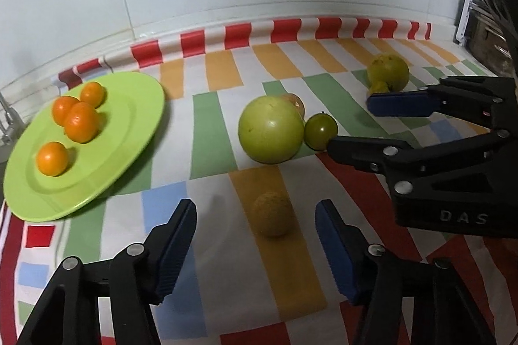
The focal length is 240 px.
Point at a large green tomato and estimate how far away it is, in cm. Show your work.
Position in the image: (270, 122)
Edge pixels: (269, 163), (272, 96)
Size in the image = sqrt((272 - 269)^2 + (163 - 96)^2) = 67 px
True size ≈ 4.8 cm
Distance = focal length * true size / size in the image = 240 * 4.8 / 67 = 17.2 cm
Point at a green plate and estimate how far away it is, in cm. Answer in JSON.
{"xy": [131, 110], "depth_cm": 23.0}
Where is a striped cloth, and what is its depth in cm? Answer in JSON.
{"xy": [257, 309], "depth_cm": 10.8}
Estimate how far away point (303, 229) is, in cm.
14.2
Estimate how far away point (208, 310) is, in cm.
10.7
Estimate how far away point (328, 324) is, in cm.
9.8
